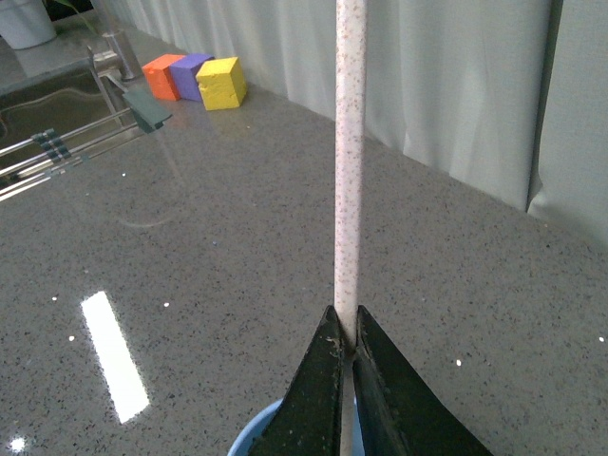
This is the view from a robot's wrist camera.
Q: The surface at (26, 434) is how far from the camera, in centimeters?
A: around 28 cm
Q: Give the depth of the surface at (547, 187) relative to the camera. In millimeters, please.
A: around 322 mm
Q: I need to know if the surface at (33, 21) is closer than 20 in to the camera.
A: no
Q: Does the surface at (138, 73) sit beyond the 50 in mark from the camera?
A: no
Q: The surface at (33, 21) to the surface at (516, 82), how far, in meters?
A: around 1.33 m
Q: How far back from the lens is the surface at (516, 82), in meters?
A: around 0.30 m
